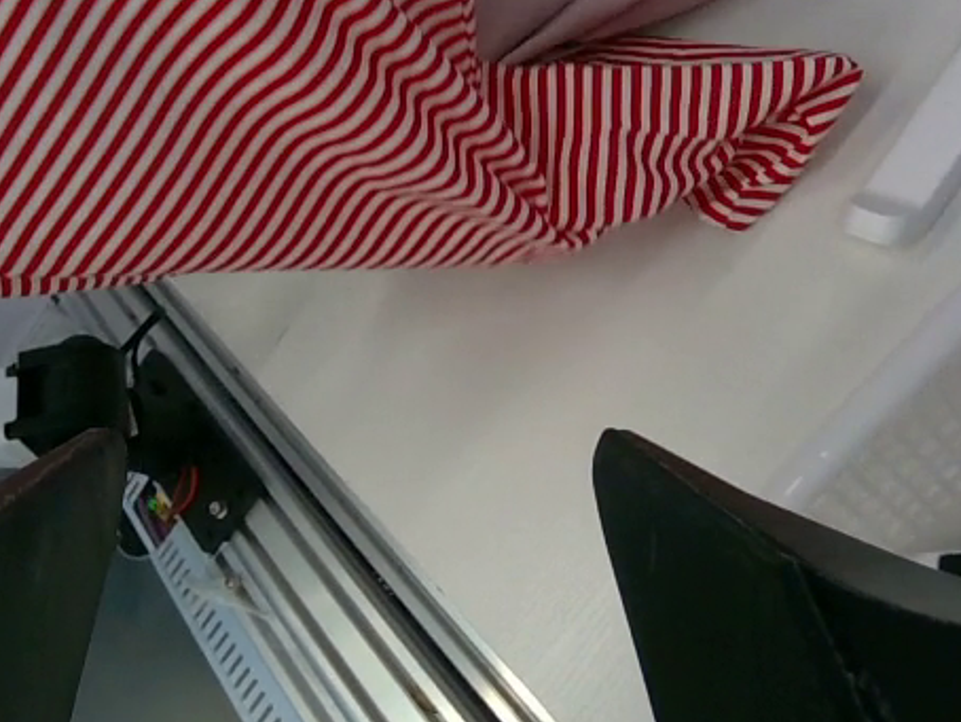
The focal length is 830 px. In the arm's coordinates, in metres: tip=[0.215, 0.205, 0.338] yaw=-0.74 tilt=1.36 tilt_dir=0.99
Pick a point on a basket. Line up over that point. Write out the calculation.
Basket: at (921, 466)
Spot straight below the gripper: (781, 610)
Gap right in the image: about 0.073 m
Gap up in the image: about 0.043 m
Image right, in the arm's axes = (cos(yaw), sin(yaw)) = (cos(-0.74), sin(-0.74)) = (0.738, -0.674)
Image up, in the arm's axes = (-sin(yaw), cos(yaw)) = (0.674, 0.738)
Move = gap right * image right + gap up * image up = 0.073 * (0.738, -0.674) + 0.043 * (0.674, 0.738) = (0.083, -0.017) m
Target = tip + move = (0.215, 0.205) + (0.083, -0.017) = (0.298, 0.188) m
Length of the move = sqrt(0.083^2 + (-0.017)^2) = 0.085 m
Lined up before the move (within 0.02 m)? 0.085 >= 0.02, so no
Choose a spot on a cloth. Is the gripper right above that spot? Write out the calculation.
Cloth: at (60, 100)
Spot straight below the gripper: (781, 610)
Gap right in the image: about -0.161 m
Gap up in the image: about 0.174 m
Image right, in the arm's axes = (cos(yaw), sin(yaw)) = (cos(-0.74), sin(-0.74)) = (0.738, -0.674)
Image up, in the arm's axes = (-sin(yaw), cos(yaw)) = (0.674, 0.738)
Move = gap right * image right + gap up * image up = -0.161 * (0.738, -0.674) + 0.174 * (0.674, 0.738) = (-0.002, 0.237) m
Target = tip + move = (0.215, 0.205) + (-0.002, 0.237) = (0.213, 0.442) m
Length of the move = sqrt((-0.002)^2 + 0.237^2) = 0.237 m
Lined up (within 0.02 m)? 0.237 >= 0.02, so no
